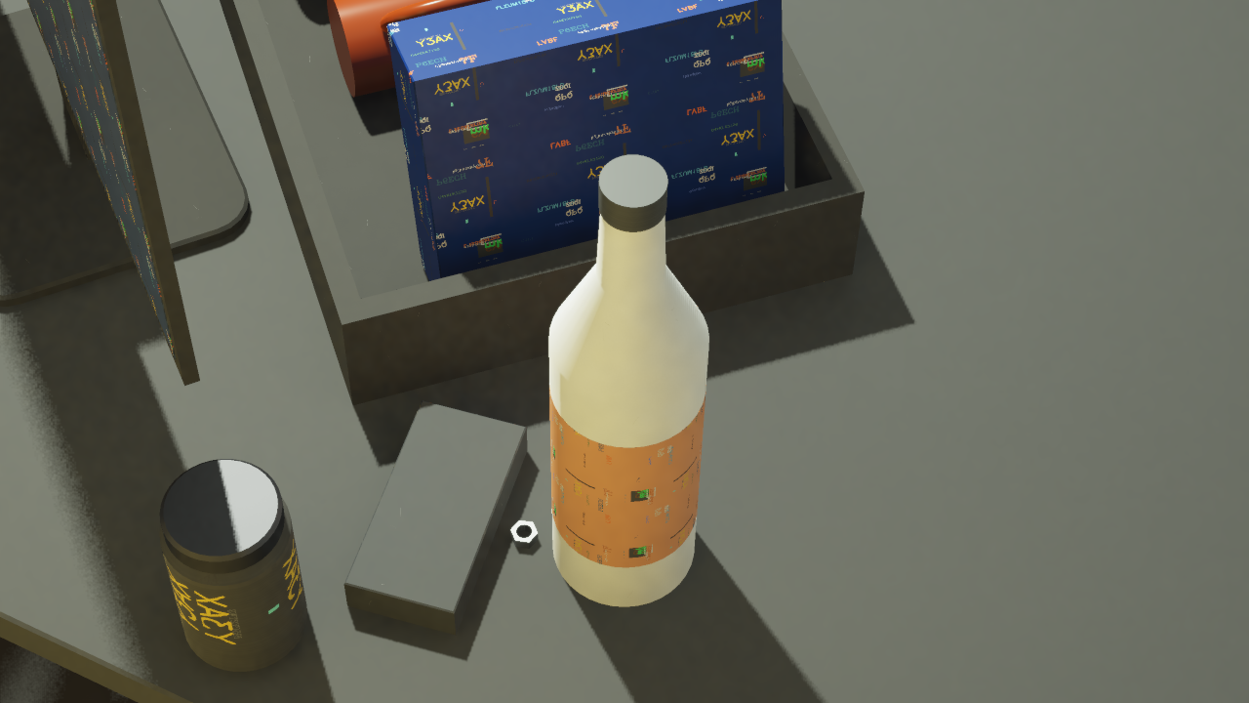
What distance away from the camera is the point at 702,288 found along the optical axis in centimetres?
135.2

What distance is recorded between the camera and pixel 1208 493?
51.35 inches

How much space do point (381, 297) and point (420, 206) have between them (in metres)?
0.071

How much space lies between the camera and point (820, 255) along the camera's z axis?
136.5 centimetres

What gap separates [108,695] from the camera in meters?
2.043

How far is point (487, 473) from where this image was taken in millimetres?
1277

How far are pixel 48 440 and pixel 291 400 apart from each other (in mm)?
134

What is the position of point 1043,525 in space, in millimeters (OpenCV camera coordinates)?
(226, 94, 1291)

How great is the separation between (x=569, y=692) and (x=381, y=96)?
0.425m

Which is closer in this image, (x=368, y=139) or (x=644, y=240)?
(x=644, y=240)

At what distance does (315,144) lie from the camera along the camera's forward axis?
1.439 m

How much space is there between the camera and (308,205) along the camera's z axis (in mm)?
1318

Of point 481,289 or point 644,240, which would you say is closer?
point 644,240

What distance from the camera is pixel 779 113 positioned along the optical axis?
4.345 ft

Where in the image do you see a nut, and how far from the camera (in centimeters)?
(524, 541), 127.2 centimeters

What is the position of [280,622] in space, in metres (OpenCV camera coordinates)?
(-0.173, 0.136, 1.204)

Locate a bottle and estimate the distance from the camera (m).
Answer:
(626, 404), 1.107 m

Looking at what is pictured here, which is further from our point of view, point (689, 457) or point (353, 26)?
point (353, 26)

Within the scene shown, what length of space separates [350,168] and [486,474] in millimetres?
249
